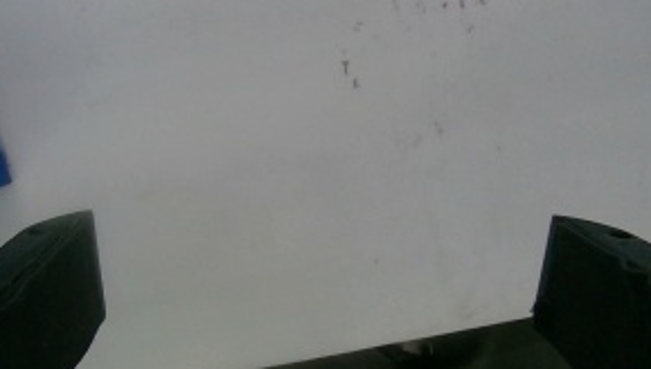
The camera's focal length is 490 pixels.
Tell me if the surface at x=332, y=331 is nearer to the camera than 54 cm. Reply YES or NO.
YES.
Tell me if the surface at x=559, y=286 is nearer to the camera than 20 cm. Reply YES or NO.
YES.
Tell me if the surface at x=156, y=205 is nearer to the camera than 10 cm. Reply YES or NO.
NO.
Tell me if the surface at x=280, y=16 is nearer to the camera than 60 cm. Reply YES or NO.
YES.
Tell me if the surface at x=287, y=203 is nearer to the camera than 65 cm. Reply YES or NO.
YES.
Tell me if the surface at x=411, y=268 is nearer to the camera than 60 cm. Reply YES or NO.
YES.
